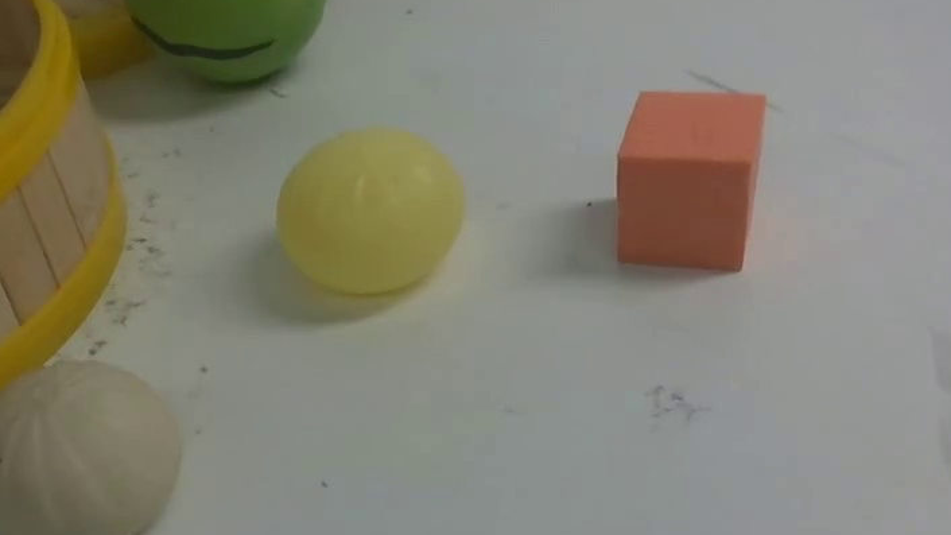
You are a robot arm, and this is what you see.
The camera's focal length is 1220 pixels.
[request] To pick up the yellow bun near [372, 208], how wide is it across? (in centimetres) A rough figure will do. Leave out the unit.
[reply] 6
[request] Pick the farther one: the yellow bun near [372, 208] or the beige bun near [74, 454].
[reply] yellow bun
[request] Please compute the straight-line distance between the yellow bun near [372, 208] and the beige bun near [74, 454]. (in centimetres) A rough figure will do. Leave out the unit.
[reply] 11
